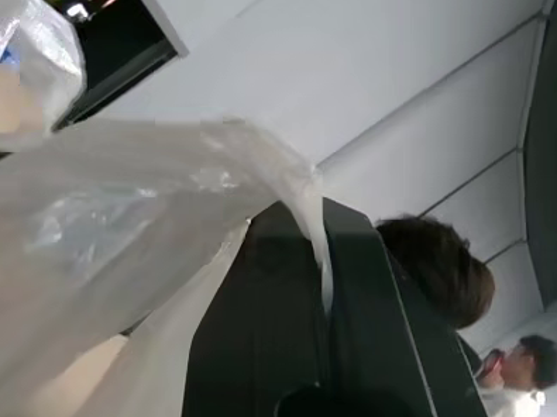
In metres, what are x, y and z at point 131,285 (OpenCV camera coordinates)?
(-0.028, 0.015, 0.106)

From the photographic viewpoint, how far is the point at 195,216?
99 millimetres

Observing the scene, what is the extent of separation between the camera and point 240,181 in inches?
3.73

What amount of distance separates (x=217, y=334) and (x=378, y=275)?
20 mm

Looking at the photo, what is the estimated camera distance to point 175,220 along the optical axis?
100 millimetres

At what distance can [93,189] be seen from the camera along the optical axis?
10.4 centimetres

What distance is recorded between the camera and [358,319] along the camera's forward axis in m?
0.065

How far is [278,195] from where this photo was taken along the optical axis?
0.266ft

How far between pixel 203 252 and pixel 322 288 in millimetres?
38

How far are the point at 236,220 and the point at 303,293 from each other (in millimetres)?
31

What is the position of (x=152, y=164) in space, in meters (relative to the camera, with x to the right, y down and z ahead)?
(-0.023, -0.008, 0.101)

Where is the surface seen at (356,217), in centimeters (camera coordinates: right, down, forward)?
(1.0, 0.1, 7.5)

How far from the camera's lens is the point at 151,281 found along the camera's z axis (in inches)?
4.14

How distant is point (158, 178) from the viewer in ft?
0.329

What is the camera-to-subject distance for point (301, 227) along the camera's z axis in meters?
0.073
